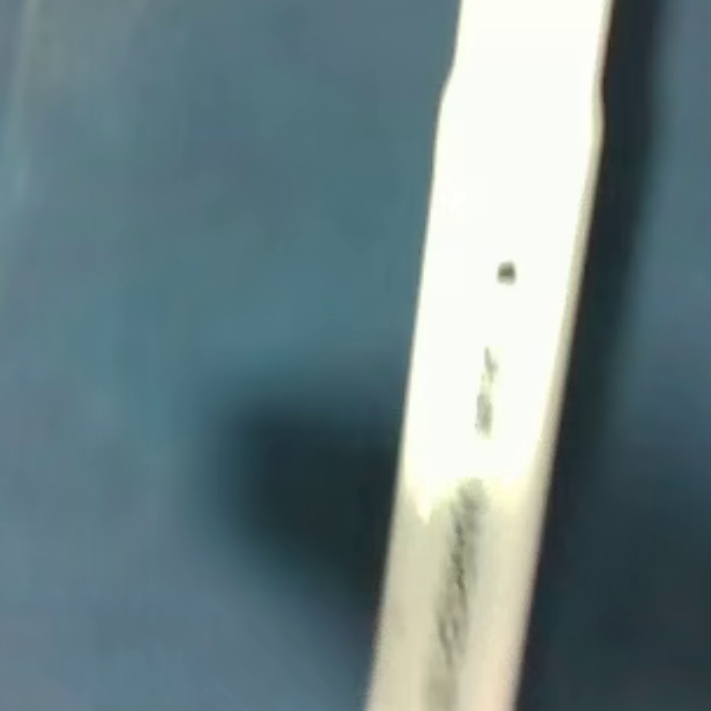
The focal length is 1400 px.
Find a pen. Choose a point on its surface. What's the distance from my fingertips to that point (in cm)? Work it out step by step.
Where the fingertips would meet: pixel (402, 622), depth ≈ 12.0 cm
Pen: pixel (515, 300), depth ≈ 14.1 cm
Ahead = object depth - fingertip depth = 14.1 - 12.0 = 2.1 cm
Right of the fingertips ≈ 1.2 cm
Down from the fingertips ≈ -2.7 cm
Distance = sqrt(ahead^2 + right^2 + down^2) = sqrt(2.1^2 + 1.2^2 + (-2.7)^2) = 3.6 cm
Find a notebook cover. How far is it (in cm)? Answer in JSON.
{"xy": [169, 160], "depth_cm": 15.8}
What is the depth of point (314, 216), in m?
0.16
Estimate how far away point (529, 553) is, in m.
0.15
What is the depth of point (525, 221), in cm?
13.9
